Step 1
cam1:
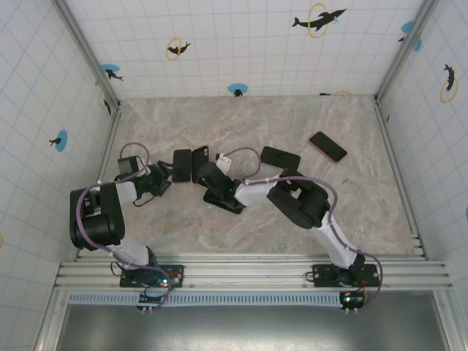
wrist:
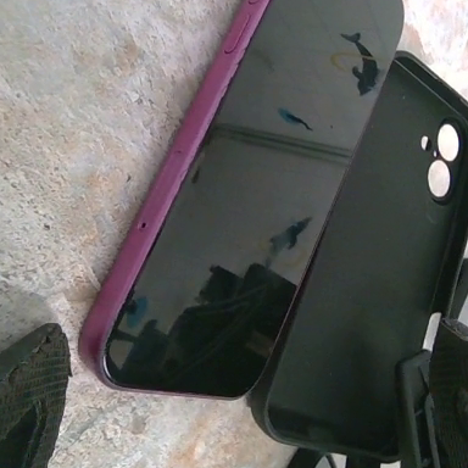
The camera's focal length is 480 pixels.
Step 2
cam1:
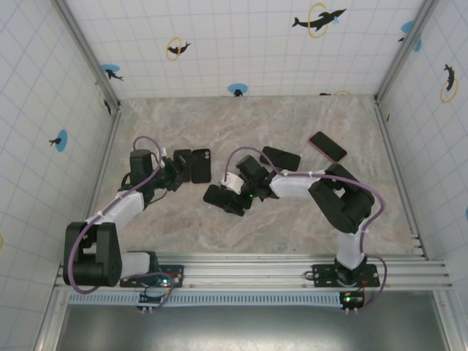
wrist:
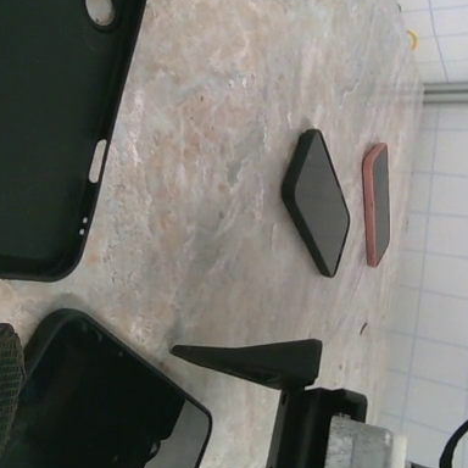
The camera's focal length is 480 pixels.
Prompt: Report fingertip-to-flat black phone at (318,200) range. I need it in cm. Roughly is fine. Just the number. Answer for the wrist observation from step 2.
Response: 32

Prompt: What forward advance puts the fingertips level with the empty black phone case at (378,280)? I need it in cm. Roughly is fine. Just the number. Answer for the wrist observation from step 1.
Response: 8

